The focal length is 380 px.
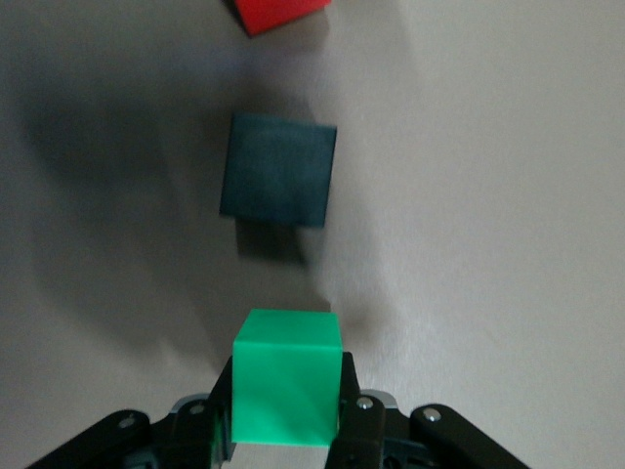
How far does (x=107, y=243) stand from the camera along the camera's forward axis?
0.512ft

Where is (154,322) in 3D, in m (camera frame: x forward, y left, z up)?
(0.158, 0.067, -0.037)

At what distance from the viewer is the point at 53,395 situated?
0.157m

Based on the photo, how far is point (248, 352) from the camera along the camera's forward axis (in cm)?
11.5

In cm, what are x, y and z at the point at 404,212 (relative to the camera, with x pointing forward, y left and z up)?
(16.3, -3.9, 1.0)

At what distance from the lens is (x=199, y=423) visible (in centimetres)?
10.6

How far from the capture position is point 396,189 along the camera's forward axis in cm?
16.2

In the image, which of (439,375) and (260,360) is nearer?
(260,360)

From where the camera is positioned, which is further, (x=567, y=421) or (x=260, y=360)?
(x=567, y=421)

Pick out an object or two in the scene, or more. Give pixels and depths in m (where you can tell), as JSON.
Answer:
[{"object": "black cube", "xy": [278, 169], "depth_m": 0.122}, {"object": "green cube", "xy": [287, 389], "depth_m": 0.115}, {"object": "red cube", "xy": [278, 11]}]

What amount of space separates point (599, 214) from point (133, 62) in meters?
0.211

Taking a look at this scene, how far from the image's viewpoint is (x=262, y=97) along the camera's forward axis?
15.6 cm

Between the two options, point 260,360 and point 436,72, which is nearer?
point 260,360

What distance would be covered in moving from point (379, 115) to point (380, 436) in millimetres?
122

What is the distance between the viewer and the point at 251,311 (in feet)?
0.496

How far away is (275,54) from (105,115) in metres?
0.074

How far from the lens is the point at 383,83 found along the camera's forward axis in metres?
0.161

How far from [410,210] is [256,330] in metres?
0.083
